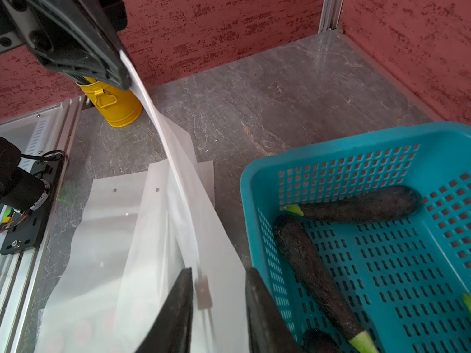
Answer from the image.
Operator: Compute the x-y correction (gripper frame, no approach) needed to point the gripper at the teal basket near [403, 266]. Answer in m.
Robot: Move 0.226 m right and 0.134 m down.
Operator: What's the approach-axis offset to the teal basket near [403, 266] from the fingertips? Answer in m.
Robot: 0.116 m ahead.
